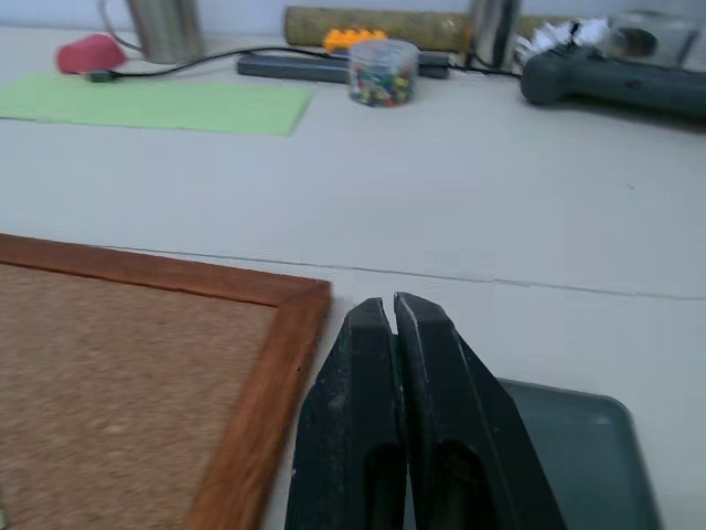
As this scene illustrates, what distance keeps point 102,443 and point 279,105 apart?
0.33 meters

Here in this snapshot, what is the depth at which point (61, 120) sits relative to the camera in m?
0.37

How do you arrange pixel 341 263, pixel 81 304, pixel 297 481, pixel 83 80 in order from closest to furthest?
pixel 297 481 < pixel 81 304 < pixel 341 263 < pixel 83 80

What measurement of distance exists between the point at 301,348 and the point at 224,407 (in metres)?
0.04

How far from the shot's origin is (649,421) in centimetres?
16.0

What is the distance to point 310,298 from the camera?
0.19 m

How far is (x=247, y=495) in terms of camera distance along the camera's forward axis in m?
0.13

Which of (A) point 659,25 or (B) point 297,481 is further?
(A) point 659,25

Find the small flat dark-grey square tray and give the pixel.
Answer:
(584,441)

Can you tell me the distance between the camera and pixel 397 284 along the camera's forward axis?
218mm

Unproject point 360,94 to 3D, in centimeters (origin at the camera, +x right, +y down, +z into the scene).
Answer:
(1.2, -15.8, 39.9)

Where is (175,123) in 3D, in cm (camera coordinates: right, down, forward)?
(-14.4, -12.1, 36.6)

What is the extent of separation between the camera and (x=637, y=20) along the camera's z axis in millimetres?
452

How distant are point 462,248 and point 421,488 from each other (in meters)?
0.19

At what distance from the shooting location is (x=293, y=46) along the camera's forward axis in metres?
0.53

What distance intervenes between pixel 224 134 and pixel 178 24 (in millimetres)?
209

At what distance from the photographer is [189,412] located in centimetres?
15.1

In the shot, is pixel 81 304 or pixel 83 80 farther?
pixel 83 80
